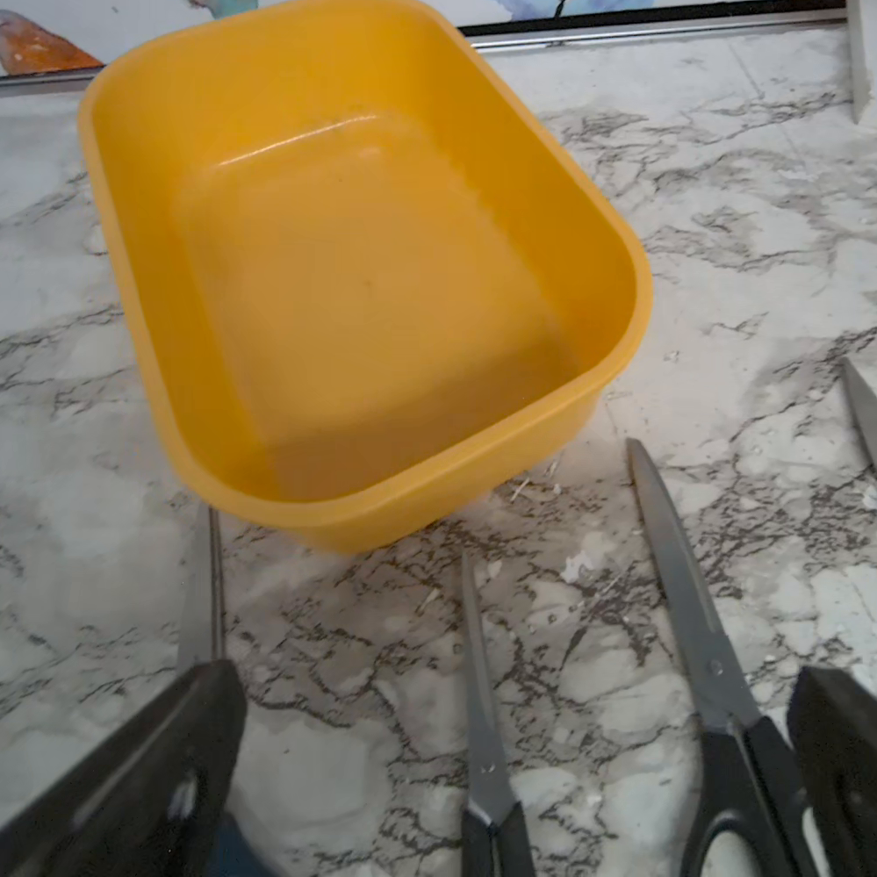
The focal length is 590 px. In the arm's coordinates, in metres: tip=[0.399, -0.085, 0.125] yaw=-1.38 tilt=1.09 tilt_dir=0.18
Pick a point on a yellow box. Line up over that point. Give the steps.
Yellow box: at (373, 298)
Where the gripper would land: (503, 754)
Gap right in the picture ≈ -0.063 m
Gap up in the picture ≈ 0.170 m
Picture right, in the arm's axes = (cos(yaw), sin(yaw)) = (cos(-1.38), sin(-1.38)) = (0.190, -0.982)
Picture up, in the arm's axes = (-sin(yaw), cos(yaw)) = (0.982, 0.190)
Move = gap right × picture right + gap up × picture up = -0.063 × (0.190, -0.982) + 0.170 × (0.982, 0.190) = (0.155, 0.094) m
New position = tip + move = (0.399, -0.085) + (0.155, 0.094) = (0.554, 0.009) m
Length of the move = √(0.155² + 0.094²) = 0.181 m
Lined up before the move (within 0.02 m)? 0.181 ≥ 0.02, so no
